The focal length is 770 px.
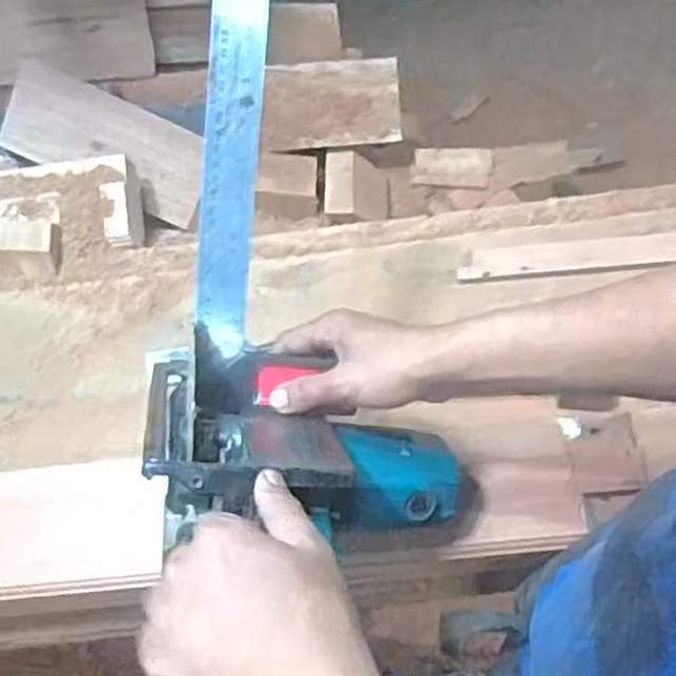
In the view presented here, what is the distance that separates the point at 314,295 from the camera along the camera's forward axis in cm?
83.3

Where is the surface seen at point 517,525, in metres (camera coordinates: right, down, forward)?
(0.146, 0.153, 0.618)

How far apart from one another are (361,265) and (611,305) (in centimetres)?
41.3

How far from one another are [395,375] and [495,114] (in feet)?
5.151

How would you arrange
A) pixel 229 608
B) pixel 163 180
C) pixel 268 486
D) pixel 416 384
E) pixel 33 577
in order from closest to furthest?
1. pixel 229 608
2. pixel 268 486
3. pixel 416 384
4. pixel 33 577
5. pixel 163 180

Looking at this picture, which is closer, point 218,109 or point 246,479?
point 246,479

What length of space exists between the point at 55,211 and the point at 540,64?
1.453m

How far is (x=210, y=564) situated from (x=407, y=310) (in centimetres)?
51.8

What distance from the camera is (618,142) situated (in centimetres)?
190.6

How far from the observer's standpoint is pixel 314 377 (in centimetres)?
52.7

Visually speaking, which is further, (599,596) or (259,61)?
(259,61)

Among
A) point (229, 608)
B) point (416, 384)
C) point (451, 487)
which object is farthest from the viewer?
point (451, 487)

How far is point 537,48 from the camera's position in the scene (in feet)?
6.487

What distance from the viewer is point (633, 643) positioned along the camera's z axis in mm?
307

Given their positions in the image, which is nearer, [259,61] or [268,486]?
[268,486]

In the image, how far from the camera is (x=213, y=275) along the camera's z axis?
0.544 metres

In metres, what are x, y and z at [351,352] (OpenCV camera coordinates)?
(0.009, 0.011, 0.512)

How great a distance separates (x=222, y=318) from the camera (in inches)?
21.65

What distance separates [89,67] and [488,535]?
788mm

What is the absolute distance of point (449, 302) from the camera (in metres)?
0.823

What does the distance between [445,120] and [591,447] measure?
1.410 meters

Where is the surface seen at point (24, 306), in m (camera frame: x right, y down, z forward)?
(-0.350, -0.034, 0.851)

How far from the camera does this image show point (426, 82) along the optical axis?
1.920m
